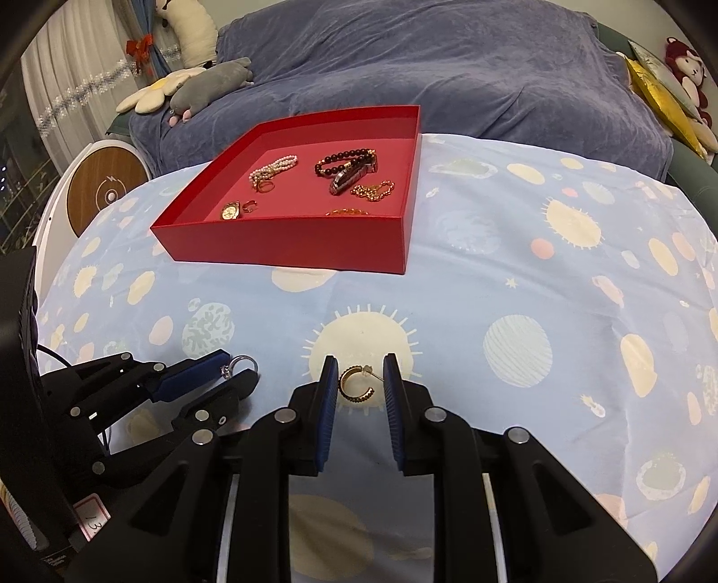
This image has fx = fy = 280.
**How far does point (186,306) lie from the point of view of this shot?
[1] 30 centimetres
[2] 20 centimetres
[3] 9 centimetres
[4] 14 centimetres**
[2]

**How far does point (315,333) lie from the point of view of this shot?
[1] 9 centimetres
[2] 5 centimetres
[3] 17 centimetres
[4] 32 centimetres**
[3]

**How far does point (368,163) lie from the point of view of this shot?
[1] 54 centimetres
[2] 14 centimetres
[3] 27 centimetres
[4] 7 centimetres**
[3]

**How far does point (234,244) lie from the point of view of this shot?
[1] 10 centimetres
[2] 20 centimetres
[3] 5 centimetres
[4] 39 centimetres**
[2]

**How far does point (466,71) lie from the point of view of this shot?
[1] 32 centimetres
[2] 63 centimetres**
[2]

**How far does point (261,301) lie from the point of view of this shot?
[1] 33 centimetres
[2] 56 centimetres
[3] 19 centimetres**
[3]

